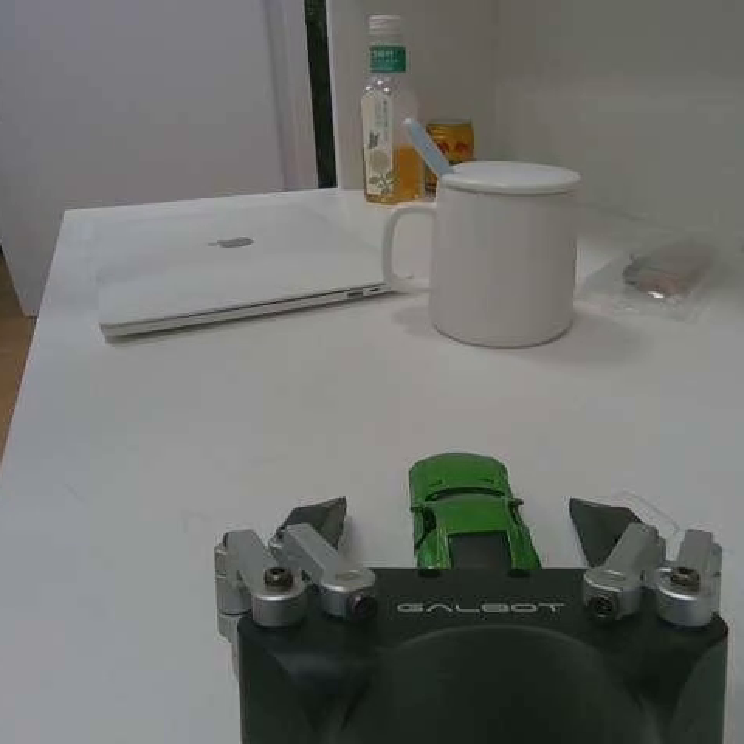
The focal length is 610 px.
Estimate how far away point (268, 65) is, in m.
2.051
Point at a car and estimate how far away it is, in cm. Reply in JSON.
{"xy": [471, 509], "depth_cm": 19.6}
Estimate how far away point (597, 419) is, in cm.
29.3
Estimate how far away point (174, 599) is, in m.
0.193
